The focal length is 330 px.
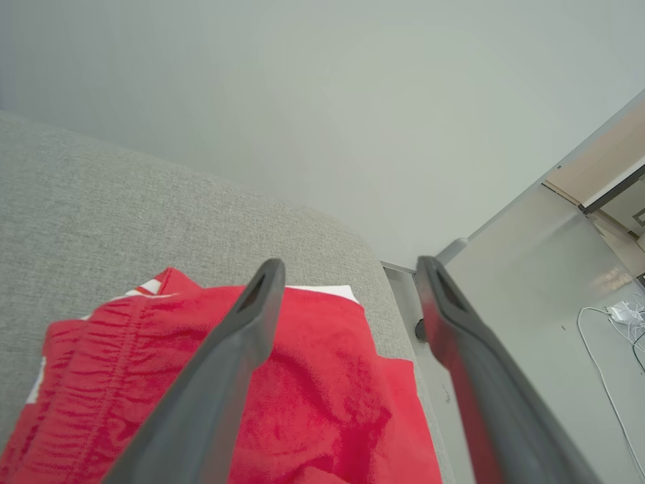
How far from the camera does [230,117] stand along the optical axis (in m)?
0.54

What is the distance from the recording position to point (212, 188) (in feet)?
0.97

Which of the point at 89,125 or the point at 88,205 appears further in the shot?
the point at 89,125

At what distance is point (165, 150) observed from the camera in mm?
569

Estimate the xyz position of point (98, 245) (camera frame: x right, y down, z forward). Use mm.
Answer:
(-137, 2, 206)

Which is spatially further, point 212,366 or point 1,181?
point 1,181

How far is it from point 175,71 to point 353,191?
37.3cm

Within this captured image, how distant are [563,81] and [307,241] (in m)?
0.54

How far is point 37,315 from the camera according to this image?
166mm

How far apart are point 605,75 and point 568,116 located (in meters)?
0.08

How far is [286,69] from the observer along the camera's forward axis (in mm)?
495

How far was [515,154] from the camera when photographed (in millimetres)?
625

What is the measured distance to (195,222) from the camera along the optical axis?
259 millimetres

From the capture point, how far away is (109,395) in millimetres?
116

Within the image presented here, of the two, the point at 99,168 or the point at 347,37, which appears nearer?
the point at 99,168

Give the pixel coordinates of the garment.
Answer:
[310, 396]

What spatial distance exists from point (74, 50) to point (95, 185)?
1.153ft

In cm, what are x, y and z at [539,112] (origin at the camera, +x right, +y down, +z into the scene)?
(38.9, -23.2, 56.8)
